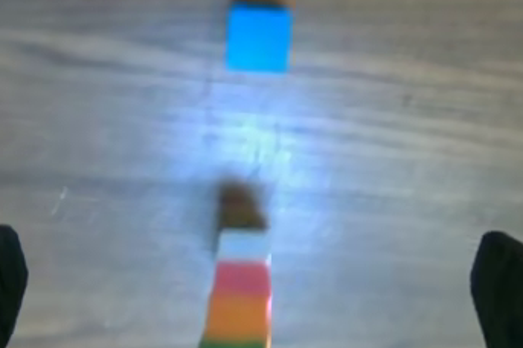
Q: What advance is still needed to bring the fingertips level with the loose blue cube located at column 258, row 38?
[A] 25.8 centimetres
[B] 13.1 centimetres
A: [B] 13.1 centimetres
